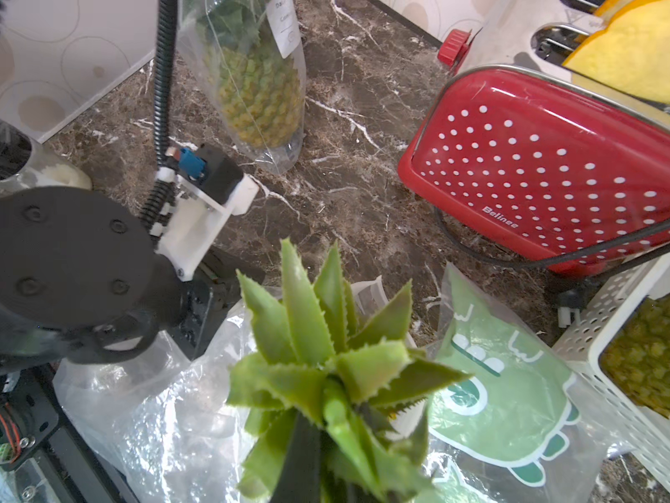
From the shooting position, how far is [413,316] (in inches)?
14.17

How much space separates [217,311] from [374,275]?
213 mm

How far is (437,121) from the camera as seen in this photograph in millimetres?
291

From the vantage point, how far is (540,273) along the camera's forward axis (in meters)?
0.374

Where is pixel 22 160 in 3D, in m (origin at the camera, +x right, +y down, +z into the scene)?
(-0.359, -0.097, 0.320)

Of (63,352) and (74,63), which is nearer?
(63,352)

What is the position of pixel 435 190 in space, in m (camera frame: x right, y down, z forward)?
(0.132, -0.074, 0.370)

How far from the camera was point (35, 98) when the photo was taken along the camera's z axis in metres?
0.448

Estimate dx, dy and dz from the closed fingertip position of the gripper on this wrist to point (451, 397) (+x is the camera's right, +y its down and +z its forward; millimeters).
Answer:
(120, 90, 195)

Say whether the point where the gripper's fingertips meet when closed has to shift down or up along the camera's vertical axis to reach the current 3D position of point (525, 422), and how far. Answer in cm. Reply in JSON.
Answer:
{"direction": "down", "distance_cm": 9.3}

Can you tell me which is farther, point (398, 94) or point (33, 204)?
point (398, 94)

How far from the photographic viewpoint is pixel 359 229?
1.286 ft

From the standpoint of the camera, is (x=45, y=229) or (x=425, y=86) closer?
(x=45, y=229)

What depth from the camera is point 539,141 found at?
0.239 meters

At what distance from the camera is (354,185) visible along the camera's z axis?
41.0 centimetres

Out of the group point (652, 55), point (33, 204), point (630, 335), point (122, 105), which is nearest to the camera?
point (33, 204)

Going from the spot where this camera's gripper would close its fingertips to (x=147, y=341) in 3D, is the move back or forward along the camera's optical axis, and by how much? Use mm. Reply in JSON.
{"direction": "forward", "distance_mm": 53}

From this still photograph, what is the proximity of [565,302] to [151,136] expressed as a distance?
60.8cm

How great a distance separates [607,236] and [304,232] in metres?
0.331

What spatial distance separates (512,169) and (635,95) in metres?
0.091

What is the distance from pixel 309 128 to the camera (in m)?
0.435

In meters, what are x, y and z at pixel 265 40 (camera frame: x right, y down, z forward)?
(-0.068, -0.193, 0.275)

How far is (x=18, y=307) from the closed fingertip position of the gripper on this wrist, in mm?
116

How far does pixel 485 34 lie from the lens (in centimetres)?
26.6

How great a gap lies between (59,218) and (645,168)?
1.198 ft

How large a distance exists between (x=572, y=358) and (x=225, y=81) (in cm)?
45.9

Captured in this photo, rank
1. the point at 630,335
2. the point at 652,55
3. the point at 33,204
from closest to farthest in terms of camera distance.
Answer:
the point at 33,204
the point at 652,55
the point at 630,335
